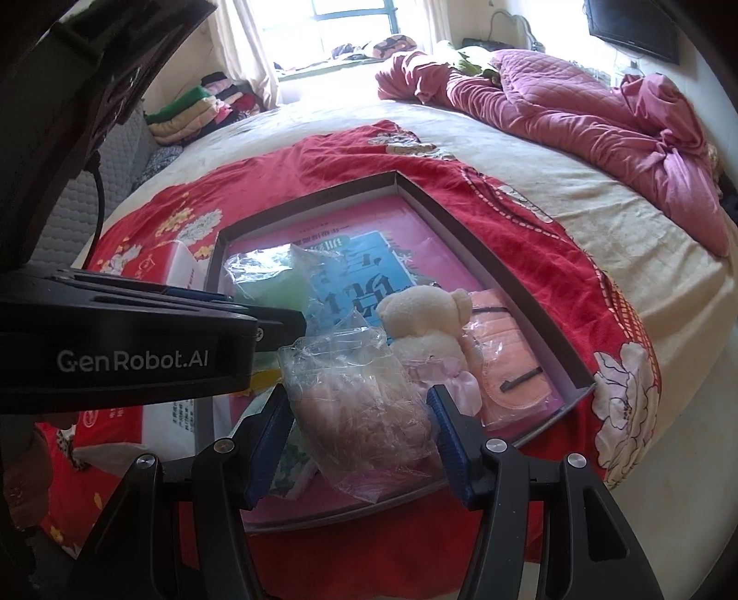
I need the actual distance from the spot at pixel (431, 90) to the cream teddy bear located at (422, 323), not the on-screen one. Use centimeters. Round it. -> They're about 91 cm apart.
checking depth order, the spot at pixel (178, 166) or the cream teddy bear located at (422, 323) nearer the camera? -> Looks like the cream teddy bear located at (422, 323).
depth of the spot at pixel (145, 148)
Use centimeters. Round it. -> It's roughly 110 cm from the lens.
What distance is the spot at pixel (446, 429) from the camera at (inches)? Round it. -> Looks like 3 in.
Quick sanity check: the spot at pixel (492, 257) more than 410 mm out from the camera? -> Nope.
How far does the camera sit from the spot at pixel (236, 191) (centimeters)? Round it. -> Close to 47 cm.
